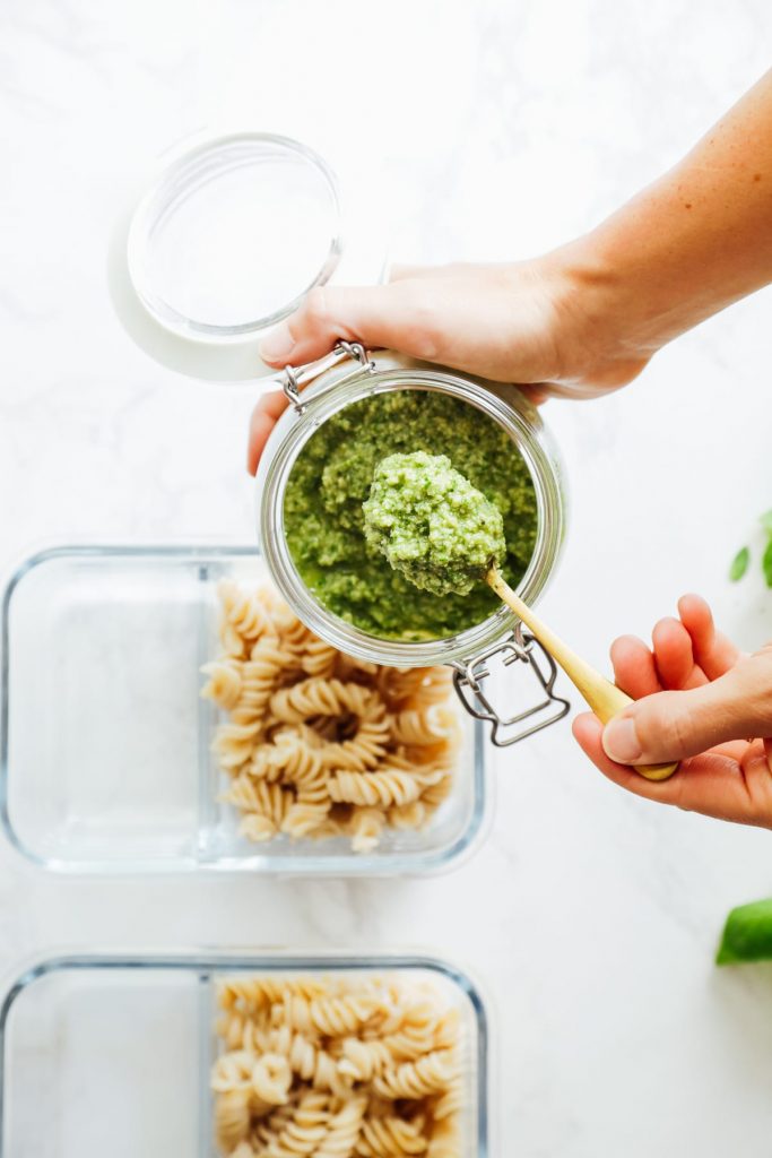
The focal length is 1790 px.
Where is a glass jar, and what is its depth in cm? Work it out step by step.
Pixel: (479, 638)
Edge pixels: (327, 360), (538, 725)
Size in pixels = √((538 − 327)² + (725 − 360)²) = 422 px
Physical size ≈ 14.2 cm
Depth = focal length × physical size / size in pixels = 1790 × 14.2 / 422 = 60.2 cm
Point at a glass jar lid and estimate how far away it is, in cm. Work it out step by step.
Pixel: (233, 251)
Edge pixels: (127, 328), (335, 178)
Size in pixels = √((335 − 127)² + (328 − 178)²) = 256 px
Physical size ≈ 9.3 cm
Depth = focal length × physical size / size in pixels = 1790 × 9.3 / 256 = 65.0 cm
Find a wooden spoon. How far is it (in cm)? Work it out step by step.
Pixel: (577, 670)
Edge pixels: (491, 568), (667, 778)
Size in pixels = √((667 − 491)² + (778 − 568)²) = 274 px
Physical size ≈ 8.9 cm
Depth = focal length × physical size / size in pixels = 1790 × 8.9 / 274 = 58.1 cm
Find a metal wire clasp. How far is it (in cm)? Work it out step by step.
Pixel: (509, 657)
Edge pixels: (475, 656), (553, 723)
Size in pixels = √((553 − 475)² + (723 − 656)²) = 103 px
Physical size ≈ 3.6 cm
Depth = focal length × physical size / size in pixels = 1790 × 3.6 / 103 = 62.6 cm
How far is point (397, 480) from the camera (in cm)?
57.8
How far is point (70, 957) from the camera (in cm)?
74.5
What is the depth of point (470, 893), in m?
0.78
